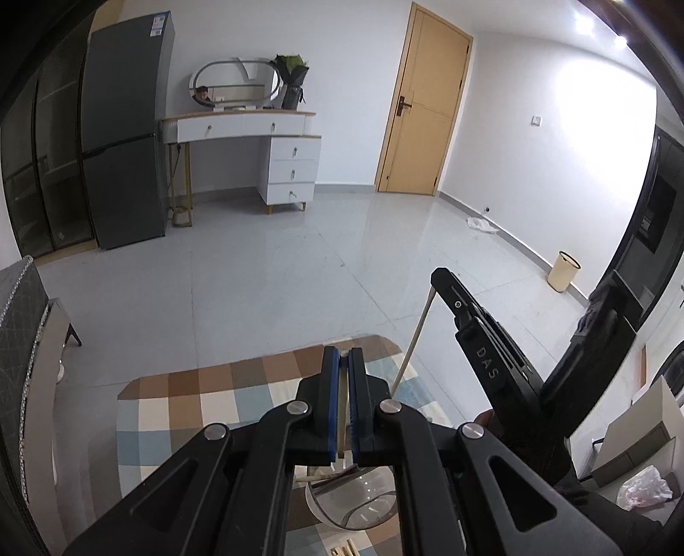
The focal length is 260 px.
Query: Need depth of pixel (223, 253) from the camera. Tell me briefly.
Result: 1.32 m from the camera.
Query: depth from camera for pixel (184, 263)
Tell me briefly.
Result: Somewhere near 1.20 m.
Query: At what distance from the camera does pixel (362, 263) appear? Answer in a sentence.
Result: It's roughly 1.45 m from the lens.
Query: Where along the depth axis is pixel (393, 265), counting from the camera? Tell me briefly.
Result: 1.49 m or so.
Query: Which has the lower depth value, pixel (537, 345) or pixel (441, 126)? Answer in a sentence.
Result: I'd say pixel (537, 345).
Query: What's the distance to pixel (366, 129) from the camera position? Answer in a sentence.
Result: It's roughly 2.05 m from the lens.
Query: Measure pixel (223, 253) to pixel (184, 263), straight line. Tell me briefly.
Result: Around 0.23 m.
